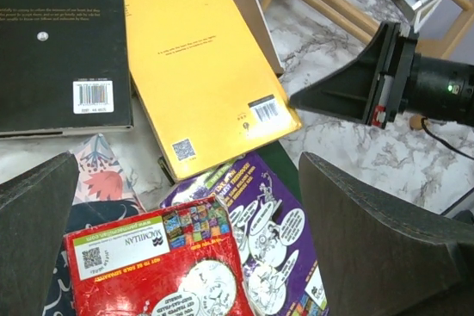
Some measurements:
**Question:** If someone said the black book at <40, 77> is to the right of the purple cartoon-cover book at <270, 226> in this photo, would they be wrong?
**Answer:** yes

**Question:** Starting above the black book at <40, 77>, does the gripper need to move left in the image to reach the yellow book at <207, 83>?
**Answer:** no

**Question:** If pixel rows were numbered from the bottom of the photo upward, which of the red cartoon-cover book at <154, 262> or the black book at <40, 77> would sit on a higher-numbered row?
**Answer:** the black book

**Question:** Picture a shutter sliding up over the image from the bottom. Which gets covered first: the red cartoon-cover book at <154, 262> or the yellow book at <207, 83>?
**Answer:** the red cartoon-cover book

